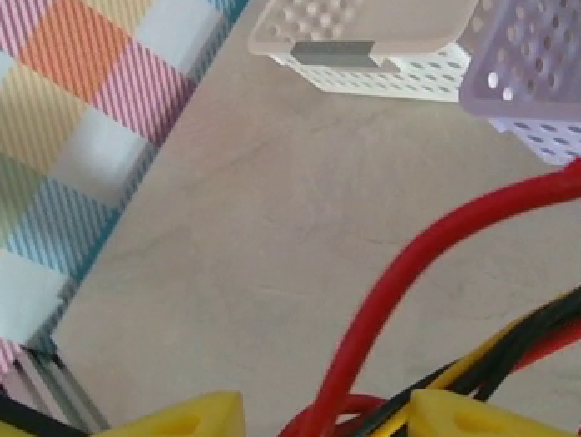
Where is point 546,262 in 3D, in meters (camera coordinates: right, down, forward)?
(0.138, 0.024, 0.347)

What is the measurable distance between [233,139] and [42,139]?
0.710 ft

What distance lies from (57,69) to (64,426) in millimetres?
609

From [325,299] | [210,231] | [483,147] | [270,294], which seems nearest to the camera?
[483,147]

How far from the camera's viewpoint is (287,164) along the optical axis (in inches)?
21.35

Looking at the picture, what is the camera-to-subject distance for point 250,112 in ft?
2.026

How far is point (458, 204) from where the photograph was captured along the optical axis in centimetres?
40.3

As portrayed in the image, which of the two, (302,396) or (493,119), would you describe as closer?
(493,119)

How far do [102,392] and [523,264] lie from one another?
0.393 meters

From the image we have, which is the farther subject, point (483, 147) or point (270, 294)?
point (270, 294)

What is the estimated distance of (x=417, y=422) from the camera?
0.086 m

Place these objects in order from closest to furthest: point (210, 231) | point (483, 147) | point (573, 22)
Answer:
point (573, 22), point (483, 147), point (210, 231)

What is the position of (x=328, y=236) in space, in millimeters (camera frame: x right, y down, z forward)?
(28, 12, 473)

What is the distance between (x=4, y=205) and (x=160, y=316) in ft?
0.760

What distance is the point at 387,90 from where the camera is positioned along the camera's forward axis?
0.472 m

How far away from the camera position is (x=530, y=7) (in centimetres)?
34.3

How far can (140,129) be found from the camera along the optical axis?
746mm

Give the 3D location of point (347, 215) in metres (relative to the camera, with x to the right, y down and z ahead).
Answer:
(0.041, -0.002, 0.468)

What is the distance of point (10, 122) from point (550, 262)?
0.539m

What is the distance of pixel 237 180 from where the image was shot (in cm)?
58.2

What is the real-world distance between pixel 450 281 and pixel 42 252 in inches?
19.36

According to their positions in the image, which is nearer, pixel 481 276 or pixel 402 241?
pixel 481 276

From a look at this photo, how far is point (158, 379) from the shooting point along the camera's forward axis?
0.539 m
